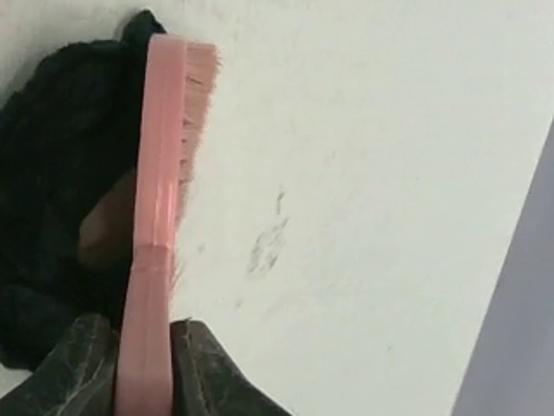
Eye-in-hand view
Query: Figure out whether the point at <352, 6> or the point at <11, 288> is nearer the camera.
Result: point at <11, 288>
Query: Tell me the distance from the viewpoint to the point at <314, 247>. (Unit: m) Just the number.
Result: 0.352
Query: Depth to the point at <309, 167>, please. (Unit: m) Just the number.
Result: 0.331
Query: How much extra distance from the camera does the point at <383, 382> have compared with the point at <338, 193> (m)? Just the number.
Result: 0.086
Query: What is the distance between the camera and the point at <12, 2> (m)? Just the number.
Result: 0.215
